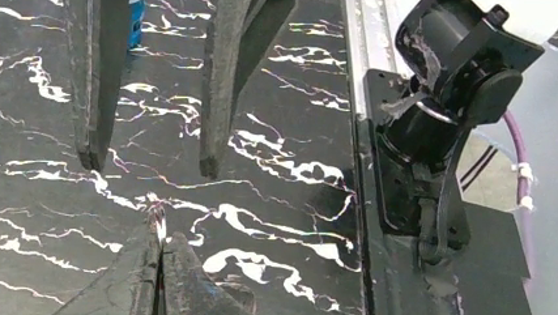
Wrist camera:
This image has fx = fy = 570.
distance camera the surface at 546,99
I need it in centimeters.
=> 65.4 centimeters from the camera.
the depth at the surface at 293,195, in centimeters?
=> 45.6 centimeters or so.
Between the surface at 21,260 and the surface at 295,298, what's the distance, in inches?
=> About 7.3 inches, straight-line.
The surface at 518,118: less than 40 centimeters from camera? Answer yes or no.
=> no
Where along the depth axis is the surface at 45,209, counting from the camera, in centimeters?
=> 37.7 centimeters, roughly.
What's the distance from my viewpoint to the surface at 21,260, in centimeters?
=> Its depth is about 34.5 centimeters.
